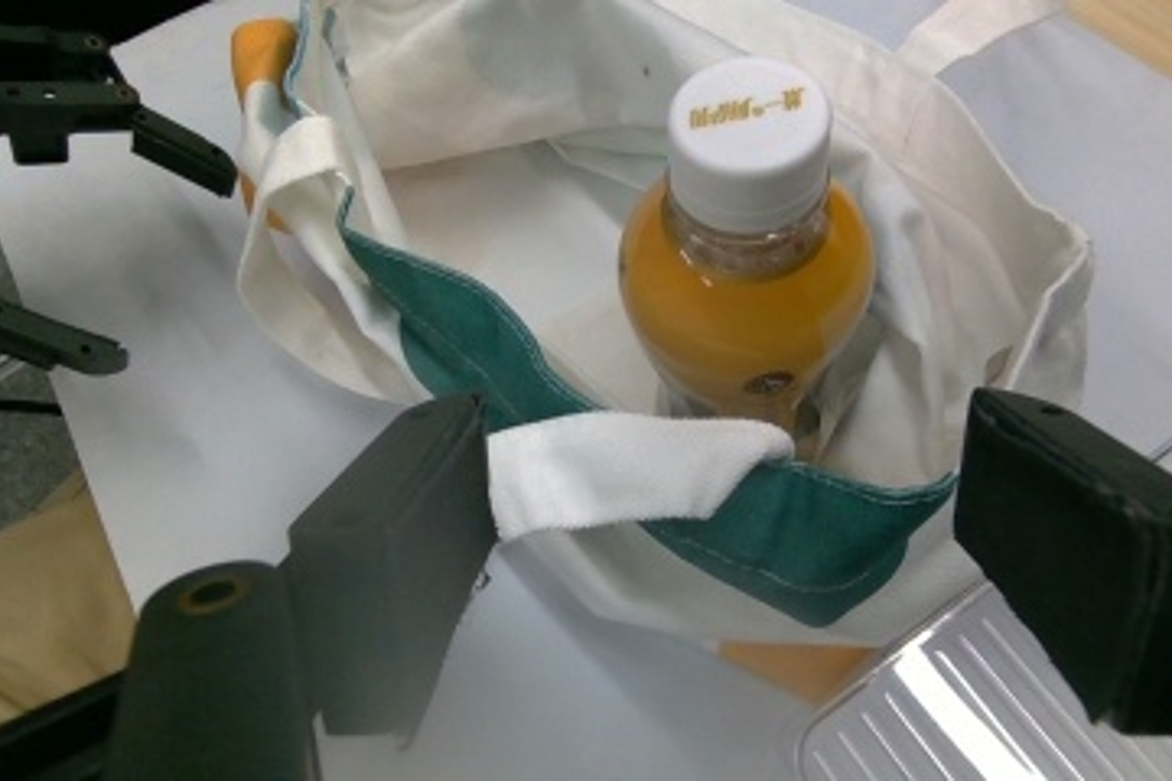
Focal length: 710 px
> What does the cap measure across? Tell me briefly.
Something like 3 centimetres.
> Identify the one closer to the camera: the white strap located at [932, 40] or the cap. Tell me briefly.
Should be the cap.
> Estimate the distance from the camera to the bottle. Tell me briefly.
14 centimetres or so.
